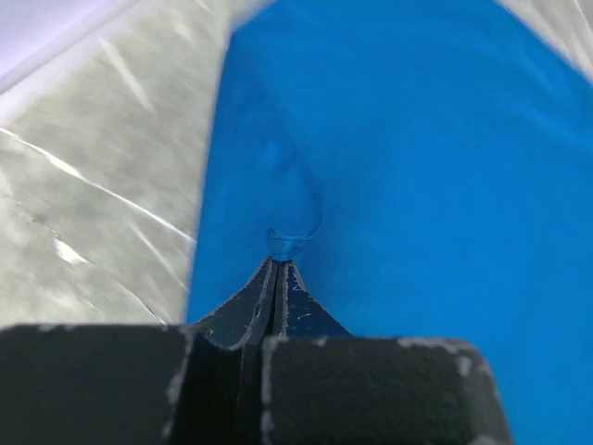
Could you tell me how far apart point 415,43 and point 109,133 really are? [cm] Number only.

26.3

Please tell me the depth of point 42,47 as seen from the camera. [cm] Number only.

24.3

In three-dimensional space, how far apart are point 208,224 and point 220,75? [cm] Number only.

11.6

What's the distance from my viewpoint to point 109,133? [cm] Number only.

24.3

